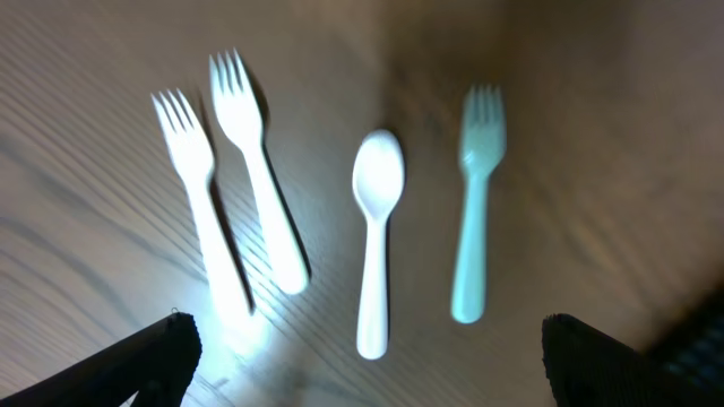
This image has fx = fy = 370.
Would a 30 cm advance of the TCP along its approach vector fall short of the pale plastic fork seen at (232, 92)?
No
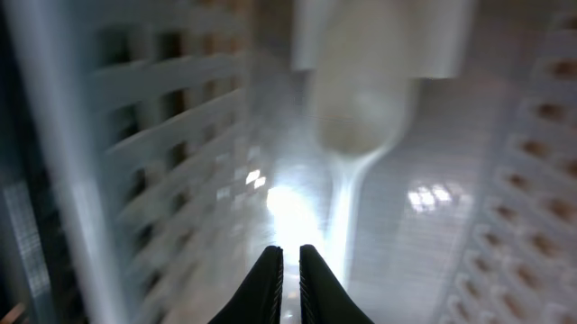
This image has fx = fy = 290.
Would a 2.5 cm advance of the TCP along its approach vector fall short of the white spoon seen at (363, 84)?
Yes
